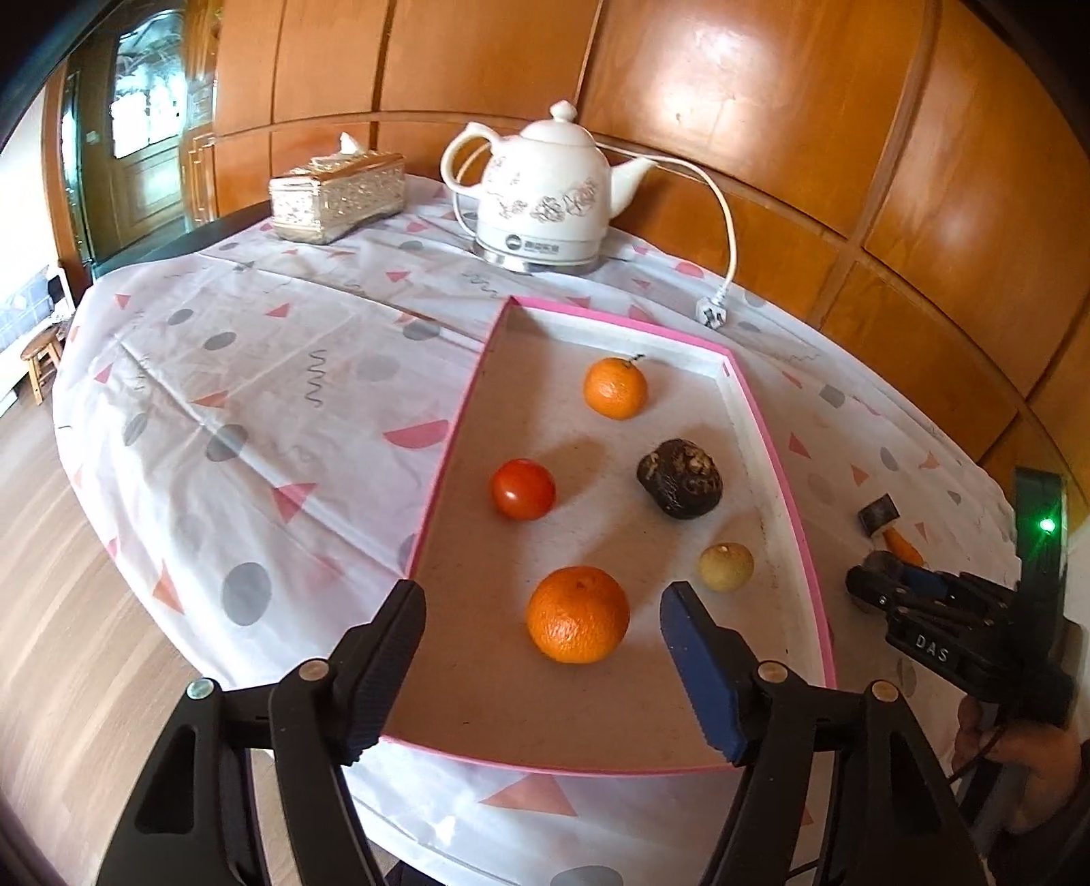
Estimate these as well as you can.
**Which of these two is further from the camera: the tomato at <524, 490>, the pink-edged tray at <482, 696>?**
Probably the tomato.

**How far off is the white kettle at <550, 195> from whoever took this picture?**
That's 34.3 centimeters.

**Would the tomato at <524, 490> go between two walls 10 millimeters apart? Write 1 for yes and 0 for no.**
0

